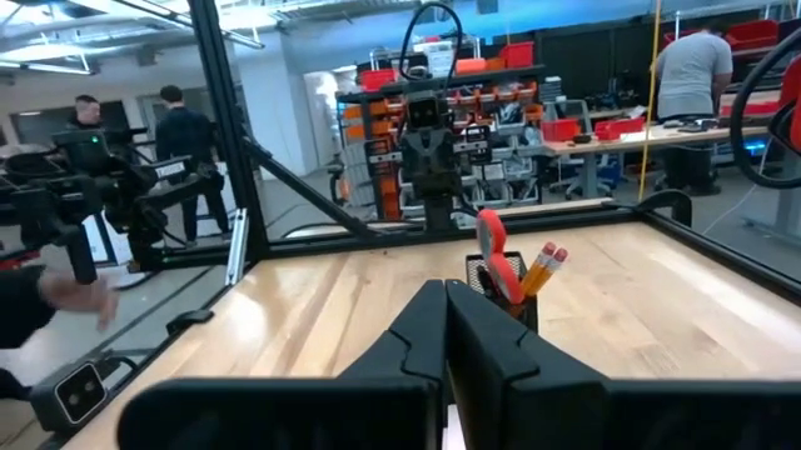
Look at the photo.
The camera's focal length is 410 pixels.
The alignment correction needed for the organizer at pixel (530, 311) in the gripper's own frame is 8.5 cm to the right and 11.4 cm down.
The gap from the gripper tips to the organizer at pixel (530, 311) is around 22.0 cm.
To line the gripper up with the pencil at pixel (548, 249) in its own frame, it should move 8.4 cm to the right and 5.2 cm down.
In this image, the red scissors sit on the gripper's right.
